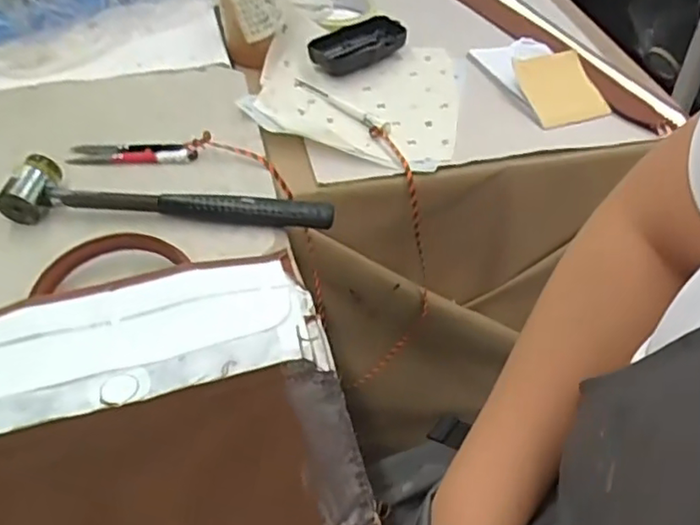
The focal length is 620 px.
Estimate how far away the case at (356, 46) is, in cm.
68.3
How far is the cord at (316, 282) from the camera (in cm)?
63.3
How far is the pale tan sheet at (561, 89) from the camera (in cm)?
64.8
